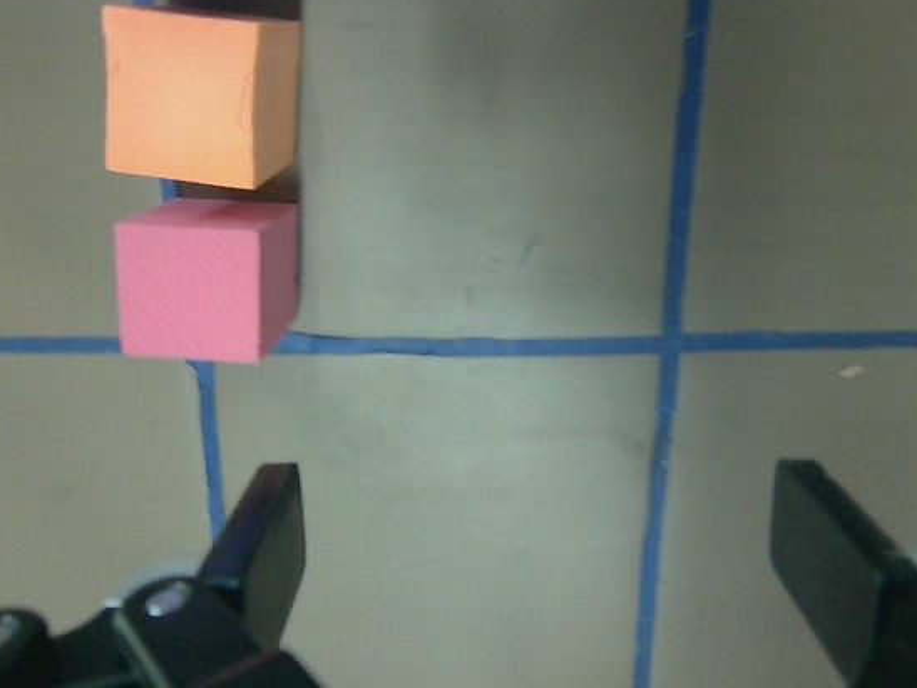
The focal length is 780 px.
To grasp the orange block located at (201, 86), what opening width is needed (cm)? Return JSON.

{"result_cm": 7.7}

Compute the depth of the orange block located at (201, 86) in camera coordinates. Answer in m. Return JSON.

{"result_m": 0.299}

